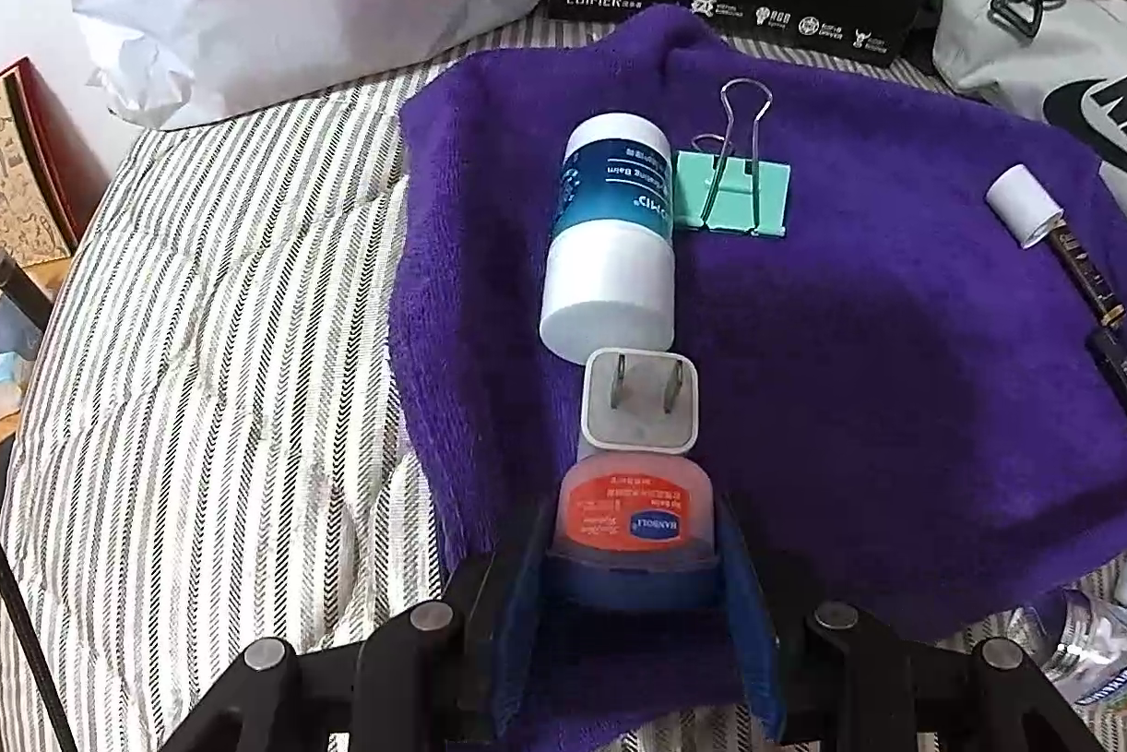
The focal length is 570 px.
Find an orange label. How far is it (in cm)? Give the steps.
Position in the image: (621, 513)
Opposite edges: (567, 509), (687, 515)
Apparent span = sqrt((687 - 567)^2 + (515 - 509)^2) = 120 px
Real span ≈ 2.4 cm
Depth = focal length * real span / apparent span = 570 * 2.4 / 120 = 11.4 cm
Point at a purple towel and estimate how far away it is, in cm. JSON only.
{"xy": [913, 409], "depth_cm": 17.4}
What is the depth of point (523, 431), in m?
0.146
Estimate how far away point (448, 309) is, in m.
0.135
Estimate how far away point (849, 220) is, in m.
0.210
